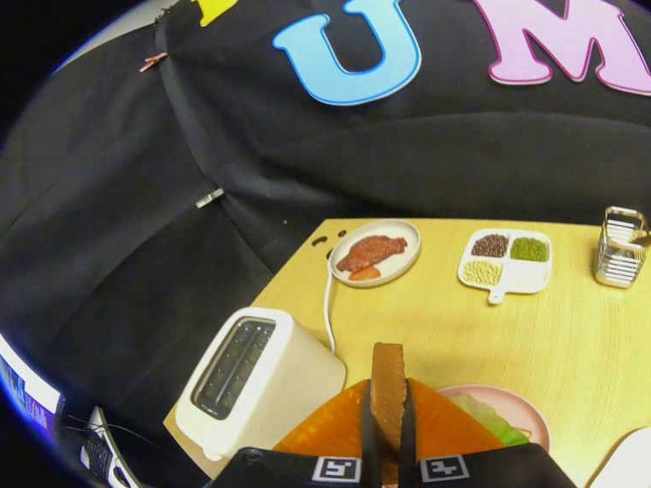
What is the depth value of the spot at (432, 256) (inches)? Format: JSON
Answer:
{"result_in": 21.9}
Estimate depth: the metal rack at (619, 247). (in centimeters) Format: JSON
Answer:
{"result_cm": 24.6}
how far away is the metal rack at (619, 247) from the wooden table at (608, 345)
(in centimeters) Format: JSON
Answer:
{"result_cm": 17.2}
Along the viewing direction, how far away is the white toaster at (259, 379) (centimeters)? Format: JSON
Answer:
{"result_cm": 25.1}
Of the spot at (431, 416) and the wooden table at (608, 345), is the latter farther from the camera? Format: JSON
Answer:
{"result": true}
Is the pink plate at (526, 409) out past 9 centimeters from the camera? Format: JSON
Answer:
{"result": true}
